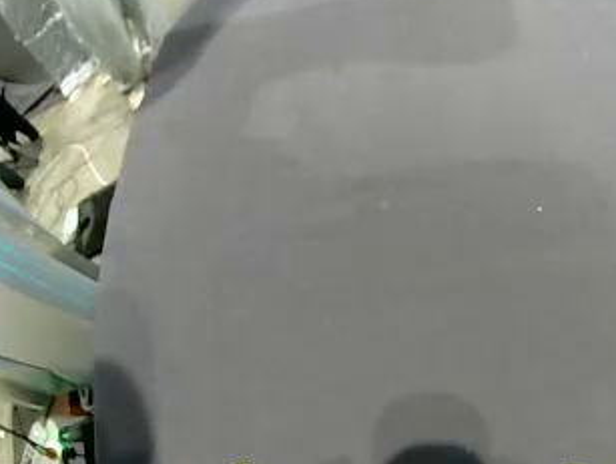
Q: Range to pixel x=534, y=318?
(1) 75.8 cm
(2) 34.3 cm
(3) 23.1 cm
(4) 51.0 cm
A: (3)
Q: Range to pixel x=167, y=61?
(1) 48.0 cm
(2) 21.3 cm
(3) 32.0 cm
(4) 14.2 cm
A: (1)
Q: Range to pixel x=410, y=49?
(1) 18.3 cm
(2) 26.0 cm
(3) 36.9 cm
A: (3)
